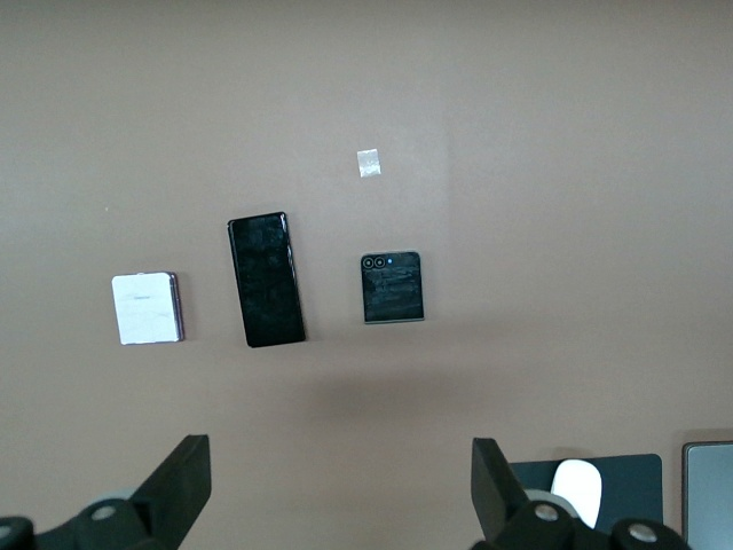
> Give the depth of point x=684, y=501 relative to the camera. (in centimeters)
54.6
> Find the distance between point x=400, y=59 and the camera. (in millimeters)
507
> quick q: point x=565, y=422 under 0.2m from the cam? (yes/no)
no
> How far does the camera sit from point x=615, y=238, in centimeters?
52.1
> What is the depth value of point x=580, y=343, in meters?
0.536
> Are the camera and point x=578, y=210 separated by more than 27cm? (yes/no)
yes
